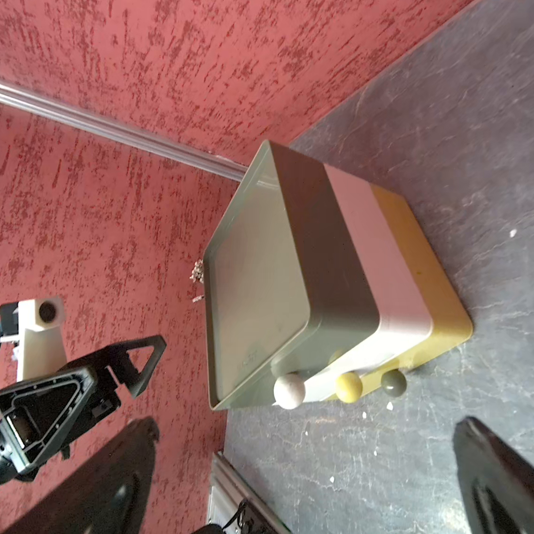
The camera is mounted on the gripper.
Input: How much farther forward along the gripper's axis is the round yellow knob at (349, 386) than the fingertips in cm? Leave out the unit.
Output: 16.7
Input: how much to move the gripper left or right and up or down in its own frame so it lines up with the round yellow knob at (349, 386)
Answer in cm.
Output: right by 4.9 / down by 16.0
